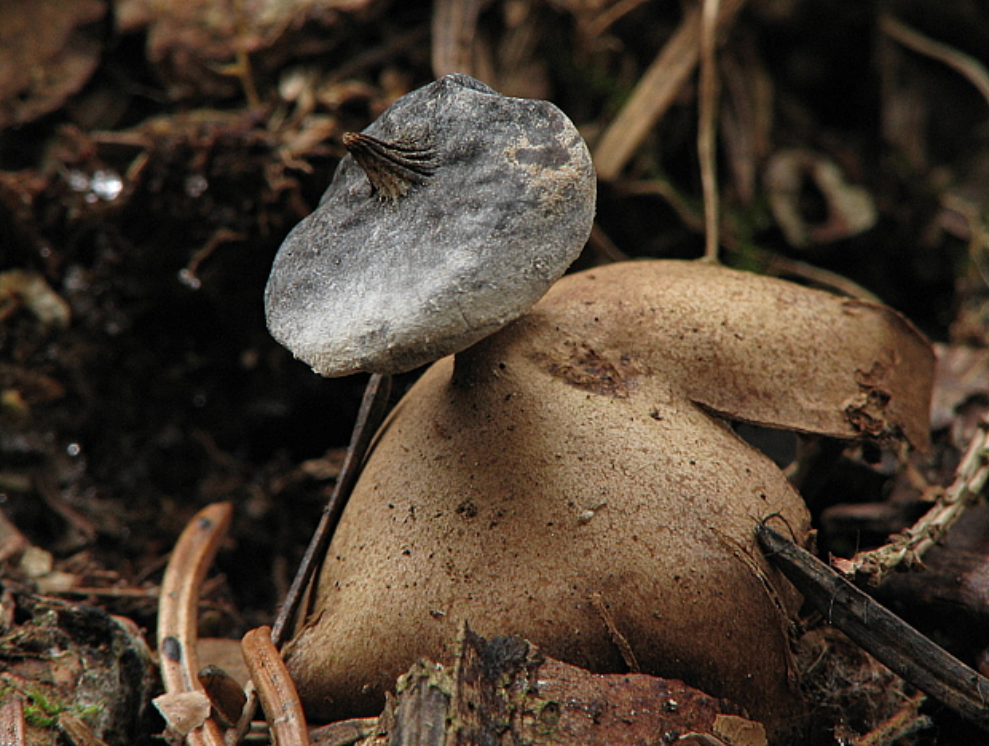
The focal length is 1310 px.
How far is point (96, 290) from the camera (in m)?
0.064
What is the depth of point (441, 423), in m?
0.046
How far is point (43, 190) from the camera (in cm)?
6.4
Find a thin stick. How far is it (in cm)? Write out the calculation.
Position in the image: (335, 501)
Edge pixels: (275, 644), (386, 376)
Size in the image = sqrt((386 - 275)**2 + (644 - 376)**2) = 290 px
Real size ~ 1.1 cm
Depth = focal length * real size / size in the image = 1310 * 1.1 / 290 = 5.0 cm
